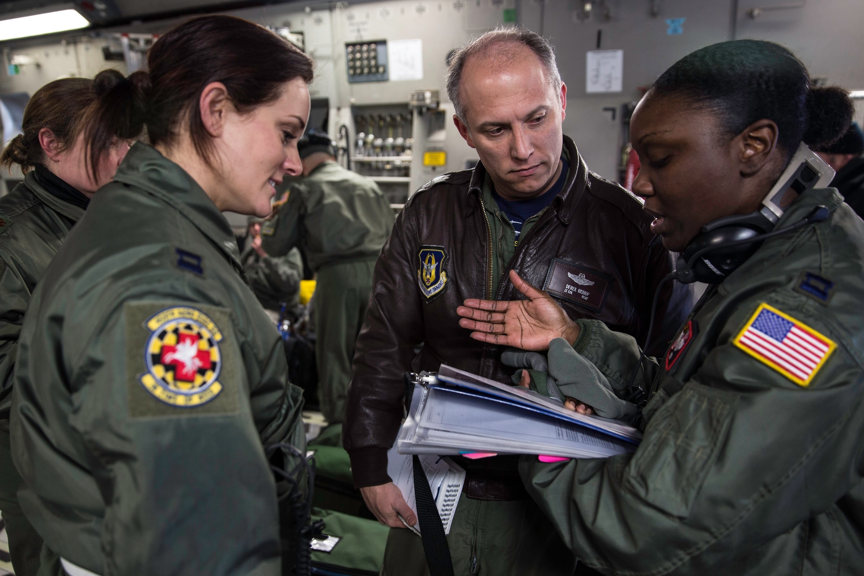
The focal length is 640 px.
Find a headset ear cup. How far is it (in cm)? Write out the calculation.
Pixel: (717, 253)
Opposite edges: (675, 276), (760, 231)
Span in pixels = sqrt((760 - 675)**2 + (276 - 231)**2) = 96 px
Physical span ~ 9.6 cm
Distance from the camera = focal length * physical span / span in pixels = 640 * 9.6 / 96 = 64.0 cm
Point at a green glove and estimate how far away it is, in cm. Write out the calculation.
Pixel: (585, 382)
Opposite edges: (548, 349), (628, 420)
Span in pixels = sqrt((628 - 548)**2 + (420 - 349)**2) = 107 px
Physical span ~ 11.9 cm
Distance from the camera = focal length * physical span / span in pixels = 640 * 11.9 / 107 = 71.2 cm
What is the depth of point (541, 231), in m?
0.86
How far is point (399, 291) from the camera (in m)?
0.93
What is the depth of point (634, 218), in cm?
86.5
